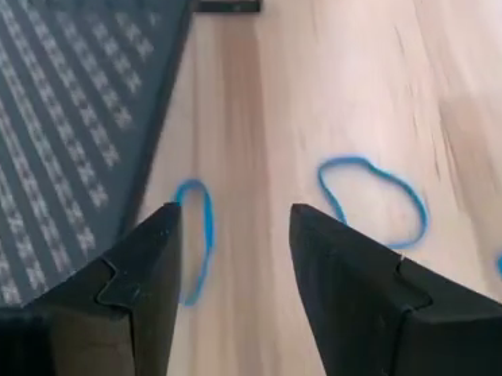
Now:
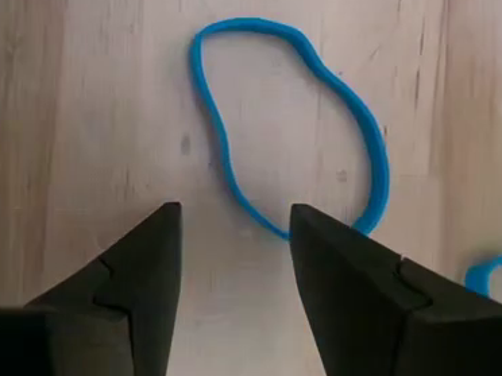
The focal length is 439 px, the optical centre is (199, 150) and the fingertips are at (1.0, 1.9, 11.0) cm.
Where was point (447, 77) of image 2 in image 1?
[455, 159]
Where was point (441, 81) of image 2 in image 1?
[452, 161]
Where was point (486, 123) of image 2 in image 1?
[490, 177]
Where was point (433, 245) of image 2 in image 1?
[472, 247]
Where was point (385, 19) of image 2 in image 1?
[410, 142]
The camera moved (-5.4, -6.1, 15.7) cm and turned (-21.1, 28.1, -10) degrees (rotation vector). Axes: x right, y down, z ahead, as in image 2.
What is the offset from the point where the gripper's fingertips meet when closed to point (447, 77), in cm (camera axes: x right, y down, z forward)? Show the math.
In image 1: (455, 159)
Lens distortion: small
Corrected for the turn = (455, 159) rotated by (21.1, -28.1, 10) degrees = (229, 23)
Disparity in x = 229 - 447 = -218 px
Pixels from centre = 229 - 199 = 30 px
Depth = (focal length * move right - pixels from centre * move ahead) / disparity = (439 * (-5.4) - 30 * 15.7) / (-218) = (-2370.6 - 471) / (-218) = -2841.6 / (-218) = 13.0 cm
Right of the camera = (x - centre x) * depth / focal length = (447 - 199) * 13.0 / 439 = 7.3 cm
Down from the camera = (y - centre y) * depth / focal length = (77 - 150) * 13.0 / 439 = -2.2 cm
From the fingertips = (right, down, depth) - fingertips = (7.3, -2.2, 13.0) - (1.0, 1.9, 11.0) = (6.3, -4.1, 2.0) cm
Between the fingers? no
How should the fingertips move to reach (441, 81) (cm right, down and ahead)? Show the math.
In image 1: (452, 161)
Lens distortion: small
Corrected for the turn = (452, 161) rotated by (21.1, -28.1, 10) degrees = (226, 24)
Disparity in x = 226 - 441 = -215 px
Pixels from centre = 226 - 199 = 27 px
Depth = (focal length * move right - pixels from centre * move ahead) / disparity = (439 * (-5.4) - 27 * 15.7) / (-215) = (-2370.6 - 423.9) / (-215) = -2794.5 / (-215) = 13.0 cm
Right of the camera = (x - centre x) * depth / focal length = (441 - 199) * 13.0 / 439 = 7.2 cm
Down from the camera = (y - centre y) * depth / focal length = (81 - 150) * 13.0 / 439 = -2.0 cm
From the fingertips = (right, down, depth) - fingertips = (7.2, -2.0, 13.0) - (1.0, 1.9, 11.0) = (6.2, -3.9, 2.0) cm
Between the fingers? no
